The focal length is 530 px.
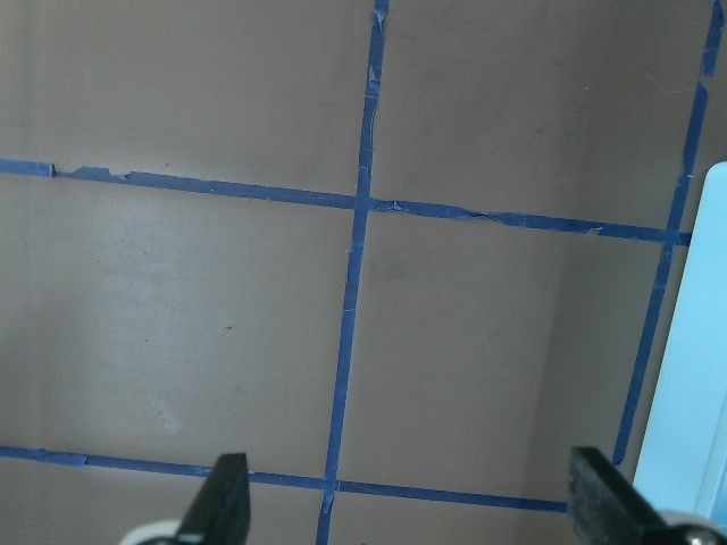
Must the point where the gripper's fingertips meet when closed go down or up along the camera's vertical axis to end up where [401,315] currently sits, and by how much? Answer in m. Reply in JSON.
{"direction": "up", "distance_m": 0.023}

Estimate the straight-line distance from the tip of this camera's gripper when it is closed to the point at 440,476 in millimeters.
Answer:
311

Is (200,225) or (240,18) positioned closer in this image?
(240,18)

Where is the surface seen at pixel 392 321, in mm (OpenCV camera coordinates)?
(17, 42, 417)

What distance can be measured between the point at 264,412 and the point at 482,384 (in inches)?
7.10

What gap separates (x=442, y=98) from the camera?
382 mm

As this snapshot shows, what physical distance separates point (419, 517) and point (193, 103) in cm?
38.3

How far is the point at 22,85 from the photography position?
1.254 ft

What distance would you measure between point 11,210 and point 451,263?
1.116 ft

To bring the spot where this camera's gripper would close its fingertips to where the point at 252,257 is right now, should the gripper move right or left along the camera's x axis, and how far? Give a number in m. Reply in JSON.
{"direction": "left", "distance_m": 0.102}

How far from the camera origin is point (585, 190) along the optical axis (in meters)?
0.395

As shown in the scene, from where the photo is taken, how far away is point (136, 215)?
401 millimetres

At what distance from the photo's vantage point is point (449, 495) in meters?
0.448

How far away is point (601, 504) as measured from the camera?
12.5cm

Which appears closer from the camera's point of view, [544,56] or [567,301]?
[544,56]

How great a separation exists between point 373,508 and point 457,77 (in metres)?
0.356

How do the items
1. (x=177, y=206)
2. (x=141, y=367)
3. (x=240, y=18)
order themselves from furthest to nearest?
(x=141, y=367), (x=177, y=206), (x=240, y=18)

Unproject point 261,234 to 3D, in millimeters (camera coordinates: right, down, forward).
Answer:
(-83, -26, 403)

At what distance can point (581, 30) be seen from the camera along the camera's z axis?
0.372m

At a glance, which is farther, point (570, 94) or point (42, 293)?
point (42, 293)

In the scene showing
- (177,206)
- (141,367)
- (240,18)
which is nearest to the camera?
(240,18)

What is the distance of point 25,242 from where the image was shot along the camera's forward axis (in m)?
0.405

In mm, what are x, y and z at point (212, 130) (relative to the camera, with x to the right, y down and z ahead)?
(-116, -103, 387)

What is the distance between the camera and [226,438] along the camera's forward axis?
43.8 cm

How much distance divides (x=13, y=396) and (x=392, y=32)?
41.8 cm

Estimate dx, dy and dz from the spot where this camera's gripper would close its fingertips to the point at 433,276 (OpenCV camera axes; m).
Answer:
(0.038, -0.054, 0.250)

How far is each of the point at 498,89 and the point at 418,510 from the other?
0.350m
